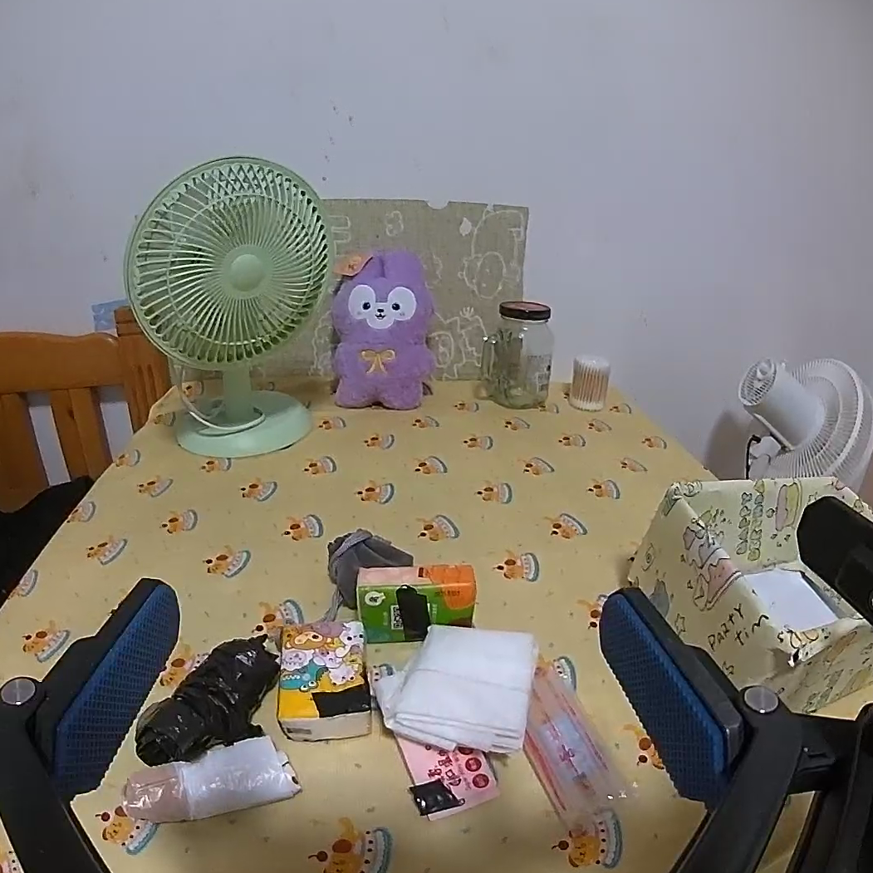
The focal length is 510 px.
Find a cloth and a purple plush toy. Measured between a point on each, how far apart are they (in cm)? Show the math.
Cloth: at (467, 684), depth ≈ 24.5 cm
Purple plush toy: at (384, 305), depth ≈ 66.7 cm
Gap across the image ≈ 30.9 cm
Depth gap = 66.7 - 24.5 = 42.2 cm
Straight-line distance = √(gap across the image² + depth gap²) = √(30.9² + 42.2²) = 52.3 cm
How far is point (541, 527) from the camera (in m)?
0.442
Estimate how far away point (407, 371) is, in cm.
67.2
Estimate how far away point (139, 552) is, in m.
0.396
